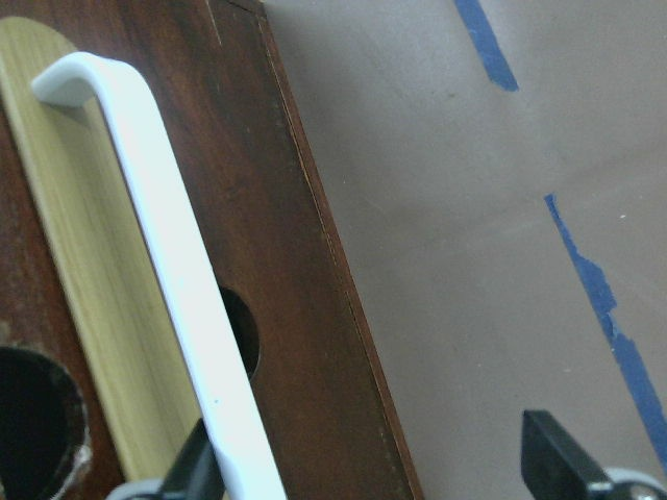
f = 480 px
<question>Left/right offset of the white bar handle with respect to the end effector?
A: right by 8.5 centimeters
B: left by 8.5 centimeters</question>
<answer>B</answer>
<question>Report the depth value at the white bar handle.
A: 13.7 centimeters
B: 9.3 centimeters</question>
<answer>A</answer>
